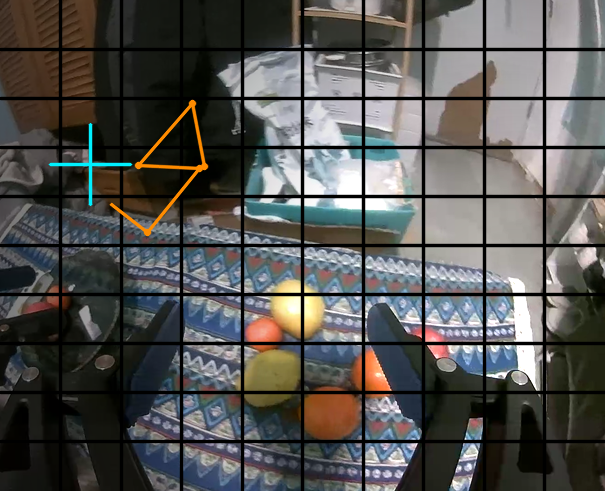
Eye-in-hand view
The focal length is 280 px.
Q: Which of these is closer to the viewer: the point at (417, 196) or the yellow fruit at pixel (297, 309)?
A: The yellow fruit at pixel (297, 309)
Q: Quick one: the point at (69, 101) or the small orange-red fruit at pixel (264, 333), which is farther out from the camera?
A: The point at (69, 101)
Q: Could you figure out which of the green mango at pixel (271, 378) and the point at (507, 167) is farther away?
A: The point at (507, 167)
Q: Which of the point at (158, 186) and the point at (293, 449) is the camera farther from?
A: The point at (158, 186)
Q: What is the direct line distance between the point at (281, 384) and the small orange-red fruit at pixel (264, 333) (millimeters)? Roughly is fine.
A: ~72 mm
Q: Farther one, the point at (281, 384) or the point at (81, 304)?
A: The point at (81, 304)
